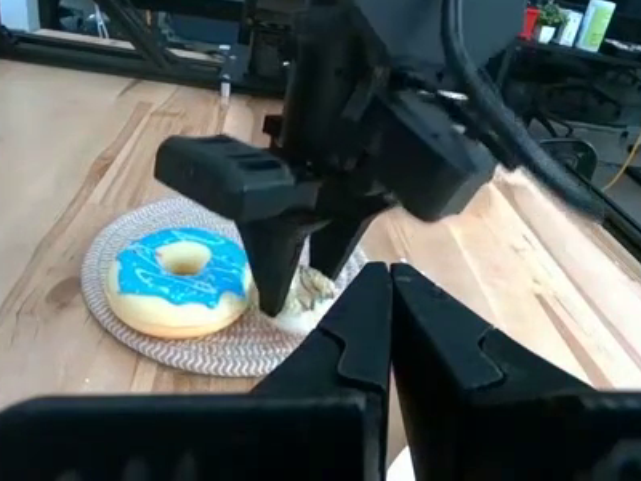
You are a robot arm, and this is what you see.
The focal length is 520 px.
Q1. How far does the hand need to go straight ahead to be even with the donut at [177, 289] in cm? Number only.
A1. 15.6

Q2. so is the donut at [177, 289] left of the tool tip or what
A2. Yep.

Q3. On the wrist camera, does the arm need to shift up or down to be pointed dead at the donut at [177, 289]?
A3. down

